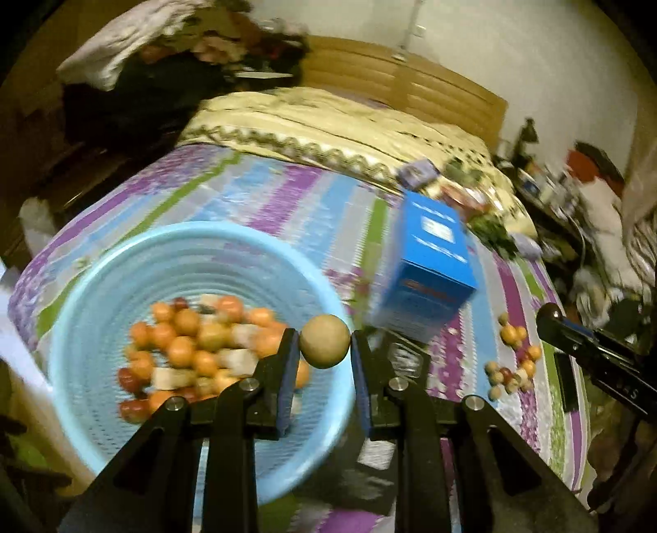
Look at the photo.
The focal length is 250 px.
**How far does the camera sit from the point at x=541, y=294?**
approx. 0.53 metres

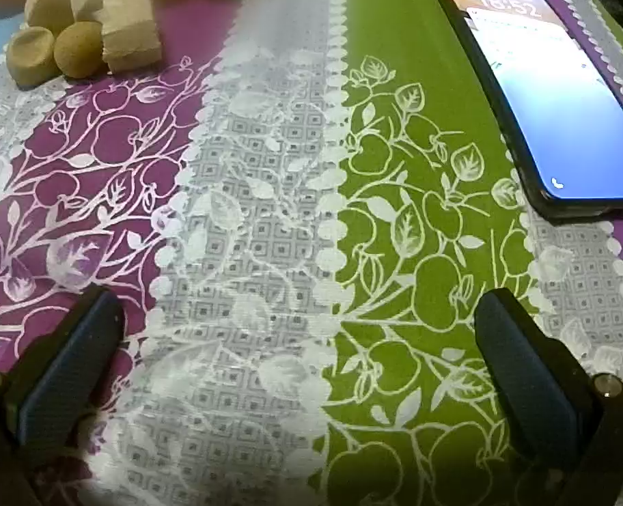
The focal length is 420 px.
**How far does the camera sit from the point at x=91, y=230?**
approx. 0.11 metres

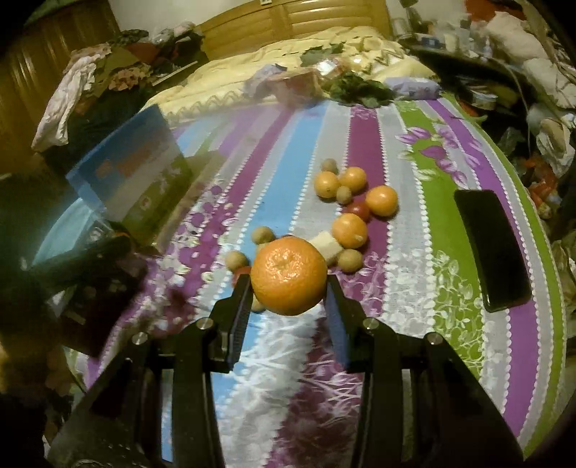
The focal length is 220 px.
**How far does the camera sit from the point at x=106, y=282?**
approx. 0.23 metres

